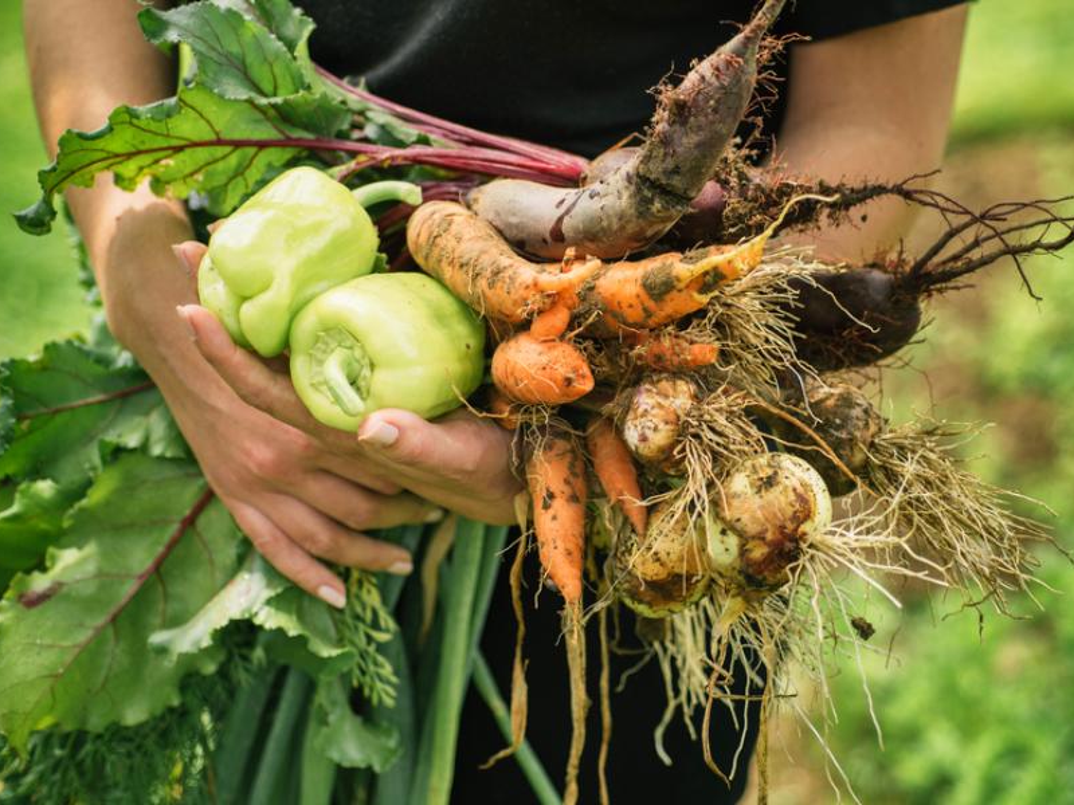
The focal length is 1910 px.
What is the real-world size of the orange carrot at (573, 279) at its longest? In inches, please. 5.5
Give the depth of the orange carrot at (573, 279) relative to the camera. In inches, please. 30.9
Does the dark purple beet at (854, 317) measure less than 1 inch from side to side? Reply YES or NO. NO
